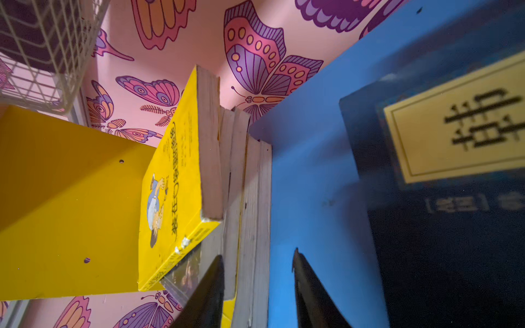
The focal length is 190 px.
<question>Relative to the camera, what is the 3D location of the yellow book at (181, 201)? Give three values in cm along the axes x right, y up, z backward.</question>
<answer>-5.4, -2.7, -13.1</answer>
<question>Please report the offset of the yellow label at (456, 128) from the fingertips as a signed x, y, z triple in cm along the camera axes x right, y up, z backward.</question>
<answer>6.8, 6.0, 3.2</answer>
